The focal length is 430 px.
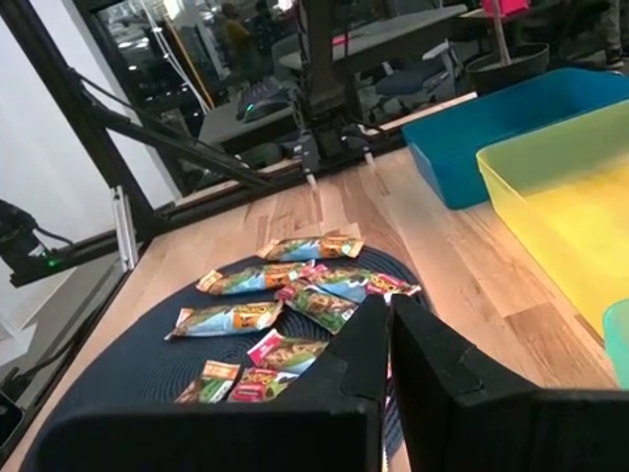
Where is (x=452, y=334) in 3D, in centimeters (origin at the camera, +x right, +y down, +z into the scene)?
(2.6, 1.8, 7.7)

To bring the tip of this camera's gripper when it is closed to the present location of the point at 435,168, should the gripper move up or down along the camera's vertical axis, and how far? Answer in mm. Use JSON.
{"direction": "up", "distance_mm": 94}

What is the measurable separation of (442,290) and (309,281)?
0.437 feet

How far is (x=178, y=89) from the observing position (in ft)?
11.811

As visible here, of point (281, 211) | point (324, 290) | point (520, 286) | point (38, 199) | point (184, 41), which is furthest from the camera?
point (184, 41)

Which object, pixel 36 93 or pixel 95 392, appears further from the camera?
pixel 36 93

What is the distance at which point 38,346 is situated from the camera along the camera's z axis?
2.740m

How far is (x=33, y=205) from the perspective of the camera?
2935 millimetres

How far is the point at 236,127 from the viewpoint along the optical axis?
1175 mm

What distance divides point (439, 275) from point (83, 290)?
345.0cm

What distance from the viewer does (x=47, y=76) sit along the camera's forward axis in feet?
2.224

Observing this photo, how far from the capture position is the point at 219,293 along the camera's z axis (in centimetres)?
50.2

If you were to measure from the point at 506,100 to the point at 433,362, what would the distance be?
623 mm

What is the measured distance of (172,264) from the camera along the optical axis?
2.177 ft

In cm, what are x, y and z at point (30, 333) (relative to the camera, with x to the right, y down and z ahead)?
(-189.6, 65.5, 294.5)

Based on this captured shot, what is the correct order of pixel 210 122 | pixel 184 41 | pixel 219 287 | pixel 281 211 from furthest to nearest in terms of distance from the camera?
1. pixel 184 41
2. pixel 210 122
3. pixel 281 211
4. pixel 219 287

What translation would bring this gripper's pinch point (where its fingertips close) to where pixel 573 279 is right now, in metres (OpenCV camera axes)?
(0.165, 0.012, 0.178)

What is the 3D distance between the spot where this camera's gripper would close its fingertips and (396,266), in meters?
0.326

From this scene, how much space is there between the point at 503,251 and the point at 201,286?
0.344 m

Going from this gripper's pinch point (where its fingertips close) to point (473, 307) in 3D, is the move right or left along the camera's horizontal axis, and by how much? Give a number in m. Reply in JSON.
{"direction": "right", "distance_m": 0.114}

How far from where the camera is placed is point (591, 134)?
424 millimetres

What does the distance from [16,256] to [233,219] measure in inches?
17.28

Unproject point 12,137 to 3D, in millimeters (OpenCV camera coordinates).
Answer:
(-1966, -646, 2881)

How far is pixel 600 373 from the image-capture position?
251mm

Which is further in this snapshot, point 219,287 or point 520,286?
point 219,287

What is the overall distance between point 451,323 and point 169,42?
3.734 m
